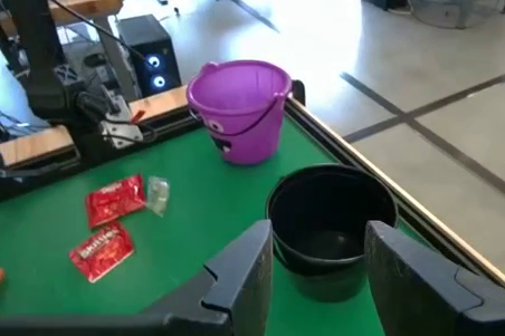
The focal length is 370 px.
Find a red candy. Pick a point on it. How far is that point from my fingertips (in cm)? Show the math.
Where the fingertips would meet: pixel (329, 242), depth ≈ 10.9 cm
Red candy: pixel (117, 199), depth ≈ 57.7 cm
Ahead = object depth - fingertip depth = 57.7 - 10.9 = 46.8 cm
Right of the fingertips ≈ -29.0 cm
Down from the fingertips ≈ 1.1 cm
Distance = sqrt(ahead^2 + right^2 + down^2) = sqrt(46.8^2 + (-29.0)^2 + 1.1^2) = 55.1 cm
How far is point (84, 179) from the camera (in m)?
0.629
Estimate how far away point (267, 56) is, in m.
2.850
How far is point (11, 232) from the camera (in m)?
0.551
